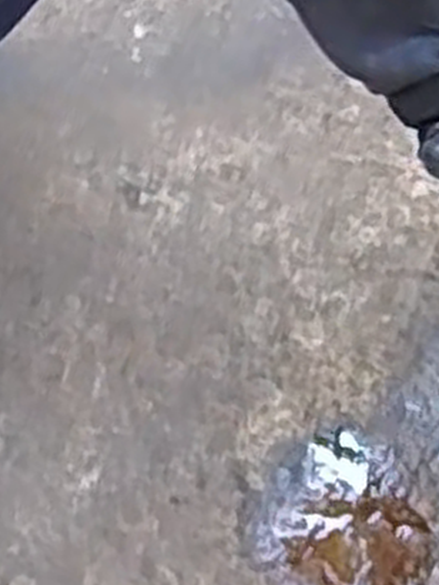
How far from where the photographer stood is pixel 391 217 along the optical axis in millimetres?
722

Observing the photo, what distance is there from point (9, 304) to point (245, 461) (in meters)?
0.176

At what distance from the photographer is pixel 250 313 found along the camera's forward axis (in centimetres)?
68.8

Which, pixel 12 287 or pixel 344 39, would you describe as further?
pixel 12 287

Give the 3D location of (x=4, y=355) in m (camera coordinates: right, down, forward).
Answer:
(-0.135, 0.040, 0.659)

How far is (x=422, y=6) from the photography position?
0.376 meters

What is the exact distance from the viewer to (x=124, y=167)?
0.703 m

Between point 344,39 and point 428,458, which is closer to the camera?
point 344,39

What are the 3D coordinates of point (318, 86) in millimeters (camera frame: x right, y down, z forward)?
(70, -145, 739)

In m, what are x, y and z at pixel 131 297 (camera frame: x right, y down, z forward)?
(-0.057, 0.003, 0.681)

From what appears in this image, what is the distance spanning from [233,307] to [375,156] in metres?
0.150

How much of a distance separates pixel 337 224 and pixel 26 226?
0.208 m

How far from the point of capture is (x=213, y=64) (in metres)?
0.737

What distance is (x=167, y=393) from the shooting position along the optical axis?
668 millimetres

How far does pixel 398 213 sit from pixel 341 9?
34.2 cm

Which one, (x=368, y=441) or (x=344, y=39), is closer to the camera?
(x=344, y=39)

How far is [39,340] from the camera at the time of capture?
0.665m

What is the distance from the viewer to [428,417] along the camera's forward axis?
686 millimetres

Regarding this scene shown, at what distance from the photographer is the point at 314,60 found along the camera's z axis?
0.742 m

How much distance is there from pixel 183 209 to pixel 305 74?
0.446 feet

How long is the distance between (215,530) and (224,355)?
0.105 meters
